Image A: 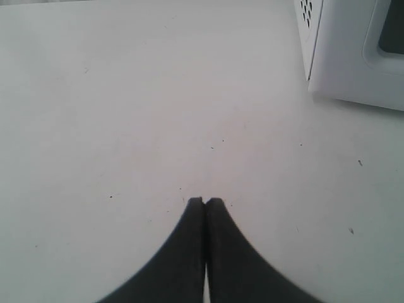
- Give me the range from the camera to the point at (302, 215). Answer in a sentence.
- The point at (302, 215) is at a depth of 26.9 cm.
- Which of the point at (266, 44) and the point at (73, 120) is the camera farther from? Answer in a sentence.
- Of the point at (266, 44) and the point at (73, 120), the one farther from the camera is the point at (266, 44).
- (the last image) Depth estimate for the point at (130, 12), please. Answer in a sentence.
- The point at (130, 12) sits 67.6 cm from the camera.
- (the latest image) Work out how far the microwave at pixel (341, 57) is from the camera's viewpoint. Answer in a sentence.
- The microwave at pixel (341, 57) sits 29.8 cm from the camera.
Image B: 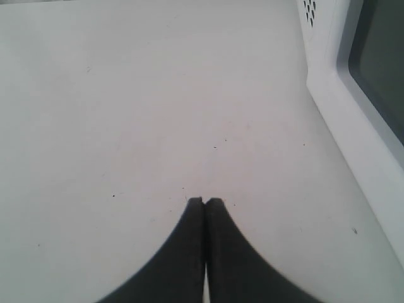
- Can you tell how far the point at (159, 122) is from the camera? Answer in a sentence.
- The range from the camera to the point at (159, 122) is 38.5 cm.
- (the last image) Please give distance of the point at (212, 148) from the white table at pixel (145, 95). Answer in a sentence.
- The segment joining the point at (212, 148) and the white table at pixel (145, 95) has a length of 14.7 cm.
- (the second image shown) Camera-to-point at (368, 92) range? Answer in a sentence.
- The camera depth at the point at (368, 92) is 27.5 cm.
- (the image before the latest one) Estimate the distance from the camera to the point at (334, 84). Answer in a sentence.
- Seen from the camera, the point at (334, 84) lies at a depth of 32.2 cm.
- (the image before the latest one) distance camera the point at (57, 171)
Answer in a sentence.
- The camera is separated from the point at (57, 171) by 34.2 cm.
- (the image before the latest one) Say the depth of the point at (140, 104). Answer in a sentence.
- The distance between the camera and the point at (140, 104) comes out to 41.8 cm.
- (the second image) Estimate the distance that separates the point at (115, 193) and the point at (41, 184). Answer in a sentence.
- The vector from the point at (115, 193) to the point at (41, 184) has a length of 8.6 cm.
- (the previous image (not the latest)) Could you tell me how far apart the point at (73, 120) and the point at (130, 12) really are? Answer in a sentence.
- The point at (73, 120) and the point at (130, 12) sit about 36.4 cm from each other.
